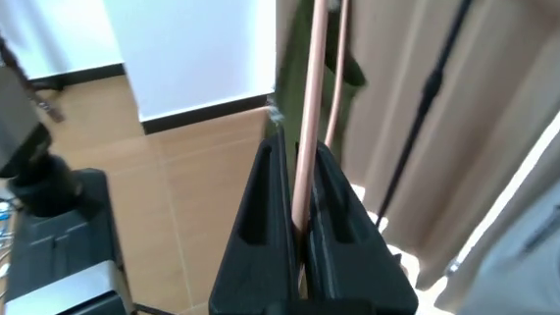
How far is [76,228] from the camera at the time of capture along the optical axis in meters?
0.472

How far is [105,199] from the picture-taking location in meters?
0.516

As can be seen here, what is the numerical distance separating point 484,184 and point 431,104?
0.253m

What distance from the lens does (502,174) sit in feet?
2.325

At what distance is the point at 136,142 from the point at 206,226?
2.425ft

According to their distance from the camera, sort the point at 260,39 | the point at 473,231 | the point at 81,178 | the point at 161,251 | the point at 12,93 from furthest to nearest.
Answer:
the point at 260,39 → the point at 161,251 → the point at 473,231 → the point at 81,178 → the point at 12,93

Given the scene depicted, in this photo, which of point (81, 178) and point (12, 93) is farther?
point (81, 178)

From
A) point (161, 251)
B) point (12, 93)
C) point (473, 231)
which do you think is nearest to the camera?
point (12, 93)

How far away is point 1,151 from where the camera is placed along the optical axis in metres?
0.349

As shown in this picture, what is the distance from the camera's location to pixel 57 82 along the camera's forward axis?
2.112 metres

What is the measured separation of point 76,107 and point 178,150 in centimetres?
90.2

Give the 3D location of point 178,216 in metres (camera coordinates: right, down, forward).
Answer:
(-0.451, 0.262, 1.398)

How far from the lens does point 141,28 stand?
1480 mm

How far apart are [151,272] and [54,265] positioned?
854mm

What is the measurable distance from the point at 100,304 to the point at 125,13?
1393 mm

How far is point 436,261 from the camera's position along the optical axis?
3.316ft

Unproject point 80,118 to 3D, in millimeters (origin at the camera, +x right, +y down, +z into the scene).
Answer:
(-1245, -245, 1947)

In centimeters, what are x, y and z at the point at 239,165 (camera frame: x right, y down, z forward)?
(-20.0, 4.1, 159.7)

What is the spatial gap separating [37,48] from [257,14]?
1442 millimetres

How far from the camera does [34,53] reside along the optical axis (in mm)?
1957

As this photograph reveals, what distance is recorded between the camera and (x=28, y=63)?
78.03 inches

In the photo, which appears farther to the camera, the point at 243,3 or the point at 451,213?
the point at 243,3
